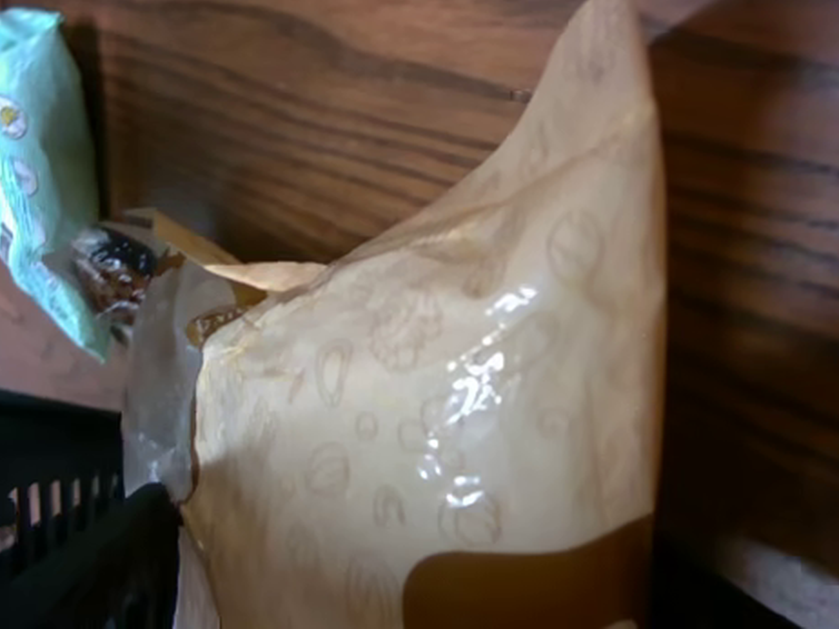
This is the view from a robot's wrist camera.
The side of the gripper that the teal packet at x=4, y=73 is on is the left.
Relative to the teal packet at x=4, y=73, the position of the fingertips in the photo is lower.
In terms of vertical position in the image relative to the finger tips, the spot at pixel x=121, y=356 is further up.
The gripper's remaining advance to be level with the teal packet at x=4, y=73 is 4.0 in.
